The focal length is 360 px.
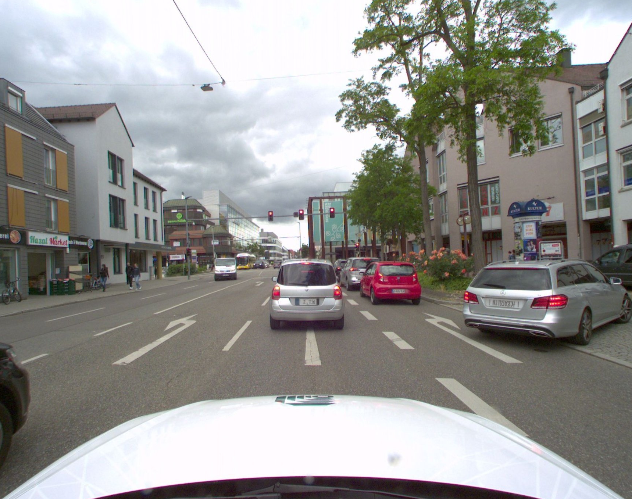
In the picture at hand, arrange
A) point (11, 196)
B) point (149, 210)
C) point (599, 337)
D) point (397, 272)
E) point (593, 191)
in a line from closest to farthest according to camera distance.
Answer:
point (599, 337) → point (397, 272) → point (11, 196) → point (593, 191) → point (149, 210)

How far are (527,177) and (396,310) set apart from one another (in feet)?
72.7

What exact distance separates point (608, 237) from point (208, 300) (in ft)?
89.7

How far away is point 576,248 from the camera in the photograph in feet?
81.4

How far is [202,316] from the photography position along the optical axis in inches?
373

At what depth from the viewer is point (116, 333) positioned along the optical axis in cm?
727

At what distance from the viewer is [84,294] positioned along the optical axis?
19.9 metres

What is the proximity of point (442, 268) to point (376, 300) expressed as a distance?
483 centimetres

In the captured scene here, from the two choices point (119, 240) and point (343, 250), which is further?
point (343, 250)

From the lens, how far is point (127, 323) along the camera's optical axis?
859 cm

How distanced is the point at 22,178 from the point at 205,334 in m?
16.6

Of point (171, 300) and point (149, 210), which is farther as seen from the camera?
point (149, 210)

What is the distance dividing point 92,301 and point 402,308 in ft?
47.1

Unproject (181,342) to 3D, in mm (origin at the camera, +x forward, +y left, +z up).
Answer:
(6510, 2542, -1723)

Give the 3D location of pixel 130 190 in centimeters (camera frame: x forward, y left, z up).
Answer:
(2860, 1528, 478)

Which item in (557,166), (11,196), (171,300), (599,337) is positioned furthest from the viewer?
(557,166)

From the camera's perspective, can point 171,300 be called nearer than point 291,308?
No

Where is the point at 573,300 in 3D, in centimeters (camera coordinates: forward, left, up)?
(613, -425, -85)

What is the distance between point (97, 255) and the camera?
27.9 metres

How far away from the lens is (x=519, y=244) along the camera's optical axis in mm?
18531

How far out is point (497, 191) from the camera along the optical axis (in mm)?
28567

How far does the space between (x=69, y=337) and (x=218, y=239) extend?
67642 millimetres

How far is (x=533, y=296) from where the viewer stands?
6.11 meters
